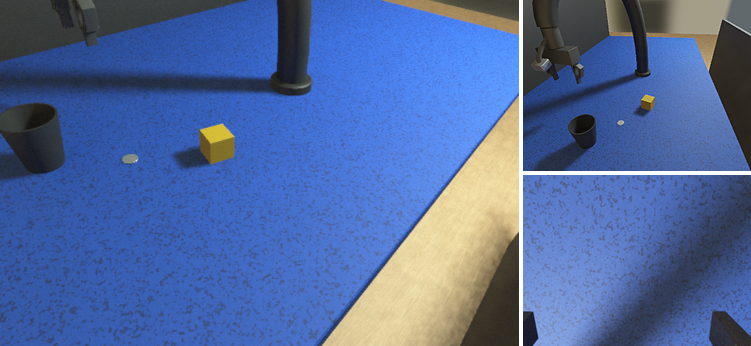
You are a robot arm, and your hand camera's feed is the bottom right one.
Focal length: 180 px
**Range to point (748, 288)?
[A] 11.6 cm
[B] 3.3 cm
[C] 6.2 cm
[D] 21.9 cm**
D

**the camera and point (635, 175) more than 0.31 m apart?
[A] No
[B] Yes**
A

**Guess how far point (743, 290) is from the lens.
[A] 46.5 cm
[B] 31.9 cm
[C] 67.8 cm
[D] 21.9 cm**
D

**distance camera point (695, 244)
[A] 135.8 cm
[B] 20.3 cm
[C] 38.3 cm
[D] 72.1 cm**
B

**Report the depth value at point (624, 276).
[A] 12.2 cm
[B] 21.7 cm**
B

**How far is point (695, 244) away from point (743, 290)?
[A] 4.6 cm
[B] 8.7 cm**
B

